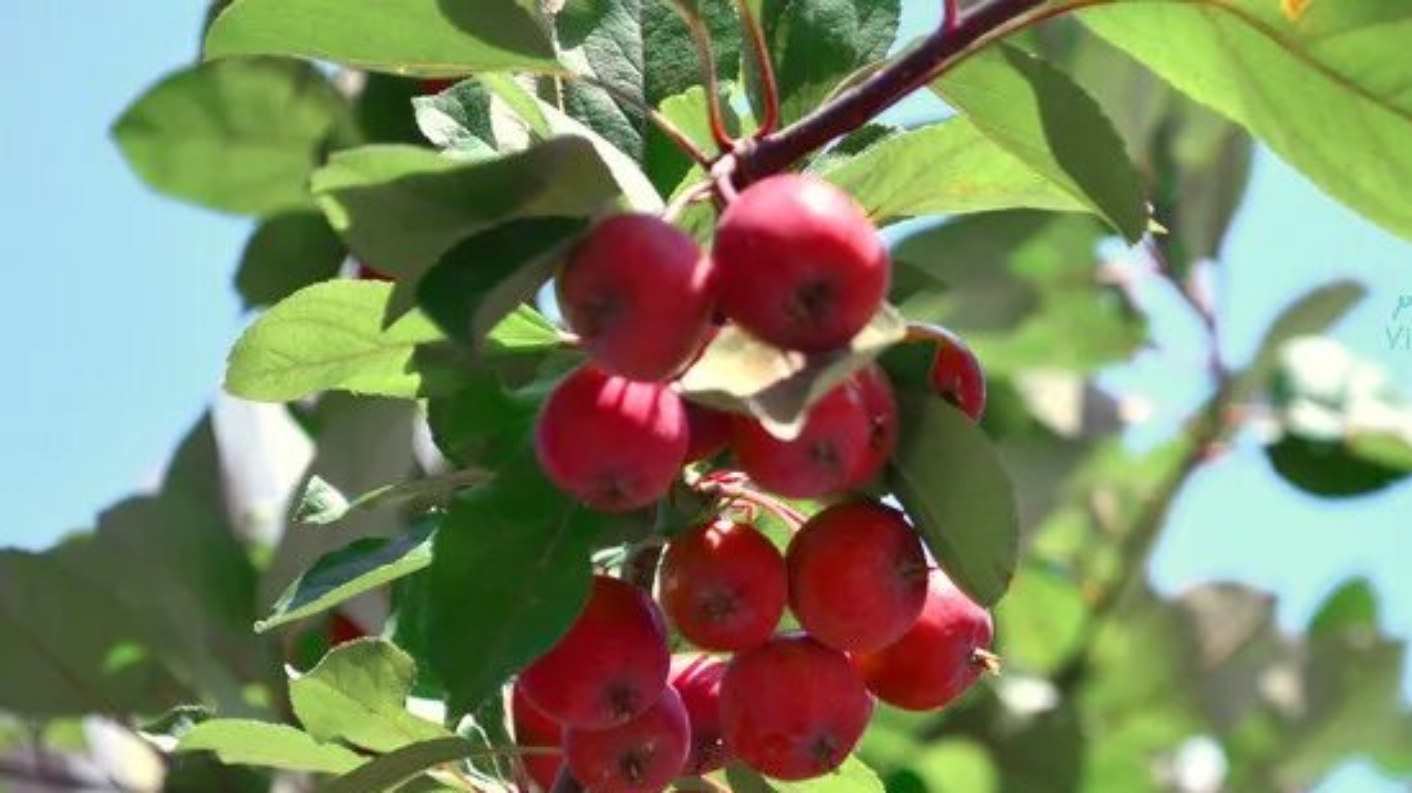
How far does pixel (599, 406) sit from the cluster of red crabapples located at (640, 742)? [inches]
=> Roughly 2.0 inches.
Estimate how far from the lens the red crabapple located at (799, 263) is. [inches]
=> Roughly 16.0 inches.
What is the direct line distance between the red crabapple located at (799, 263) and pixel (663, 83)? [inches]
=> Roughly 3.2 inches.
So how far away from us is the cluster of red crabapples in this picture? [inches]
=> Roughly 17.8 inches.
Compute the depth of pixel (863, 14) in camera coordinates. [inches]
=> Roughly 18.4 inches.
